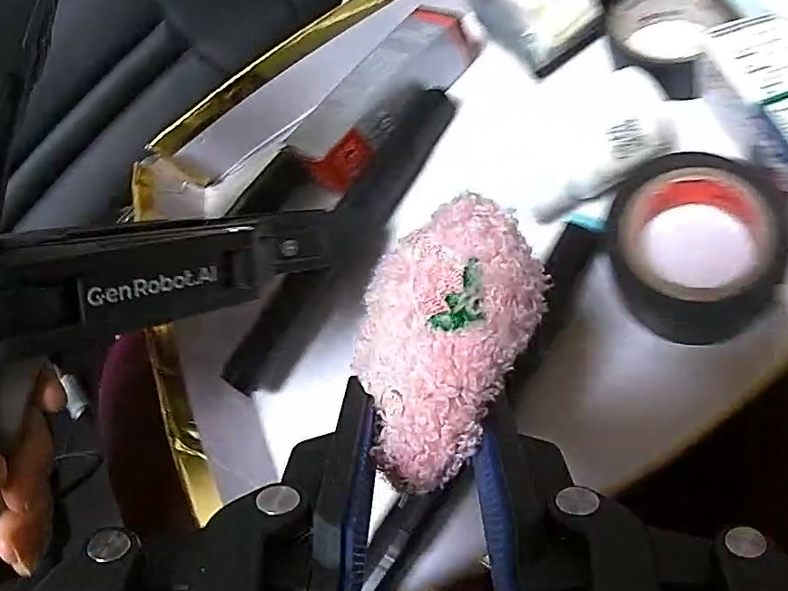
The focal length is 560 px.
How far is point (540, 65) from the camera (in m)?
0.216
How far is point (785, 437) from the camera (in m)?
0.125
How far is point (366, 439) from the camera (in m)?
0.094
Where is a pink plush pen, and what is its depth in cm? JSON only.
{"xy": [449, 339], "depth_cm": 9.9}
